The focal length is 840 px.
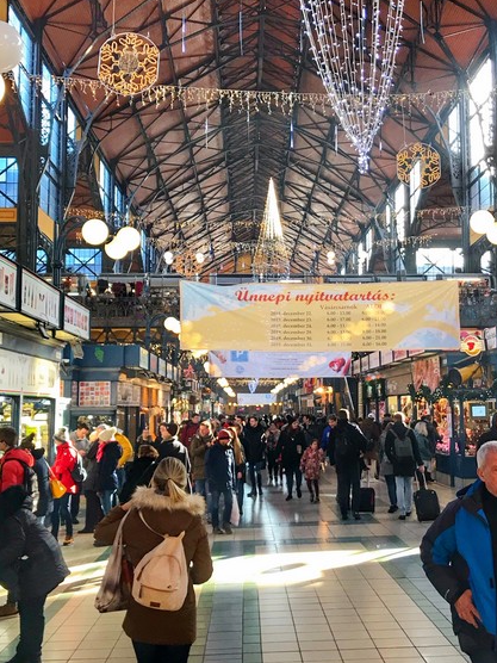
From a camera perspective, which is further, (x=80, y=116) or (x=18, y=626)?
(x=80, y=116)

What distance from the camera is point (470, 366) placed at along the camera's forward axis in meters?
18.8

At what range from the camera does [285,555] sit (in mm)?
10246

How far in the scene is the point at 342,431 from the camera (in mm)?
12896

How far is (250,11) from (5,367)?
13.4 m

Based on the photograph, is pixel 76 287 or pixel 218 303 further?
pixel 76 287

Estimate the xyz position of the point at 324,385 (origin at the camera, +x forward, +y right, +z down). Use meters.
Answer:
(39.36, 3.58, 2.52)

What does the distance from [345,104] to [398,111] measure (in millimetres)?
13721

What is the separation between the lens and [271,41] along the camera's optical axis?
24687 mm

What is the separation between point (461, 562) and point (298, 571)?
227 inches

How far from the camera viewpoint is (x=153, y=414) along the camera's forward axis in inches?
1137

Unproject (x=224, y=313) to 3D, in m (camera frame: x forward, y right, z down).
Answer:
(10.70, -0.30, -0.24)

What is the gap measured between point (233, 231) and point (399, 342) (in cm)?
3704

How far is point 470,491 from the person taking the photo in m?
3.74

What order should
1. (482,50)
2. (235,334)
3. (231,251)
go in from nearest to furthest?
(235,334)
(482,50)
(231,251)

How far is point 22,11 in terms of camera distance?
1728 centimetres

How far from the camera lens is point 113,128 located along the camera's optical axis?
24910mm

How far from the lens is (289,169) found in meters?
35.7

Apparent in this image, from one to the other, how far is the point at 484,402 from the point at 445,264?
52.5ft

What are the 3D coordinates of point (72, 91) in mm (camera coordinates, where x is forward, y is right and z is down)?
(21390, -4567, -6223)

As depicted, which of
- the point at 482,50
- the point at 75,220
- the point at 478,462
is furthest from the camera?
the point at 75,220

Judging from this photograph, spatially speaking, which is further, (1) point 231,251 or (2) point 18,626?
(1) point 231,251

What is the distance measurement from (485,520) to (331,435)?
13351 mm
